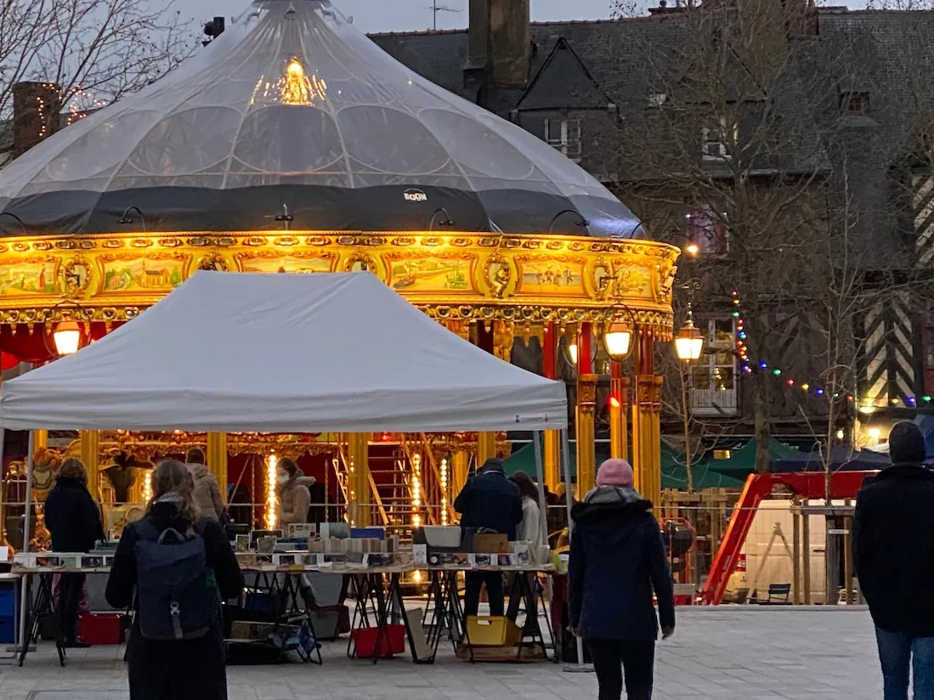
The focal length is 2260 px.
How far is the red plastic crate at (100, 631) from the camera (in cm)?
1781.2
